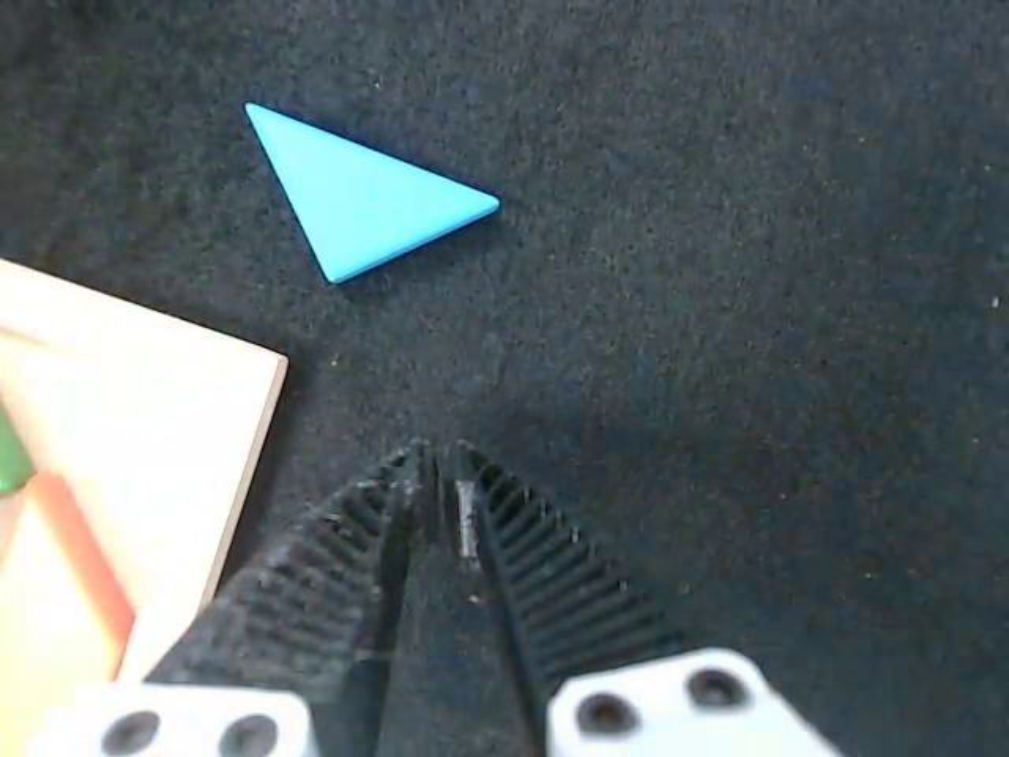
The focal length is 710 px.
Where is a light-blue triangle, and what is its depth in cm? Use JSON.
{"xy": [366, 199], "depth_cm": 12.8}
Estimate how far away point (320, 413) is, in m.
0.138
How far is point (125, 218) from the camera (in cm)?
13.3
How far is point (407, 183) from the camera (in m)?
0.129
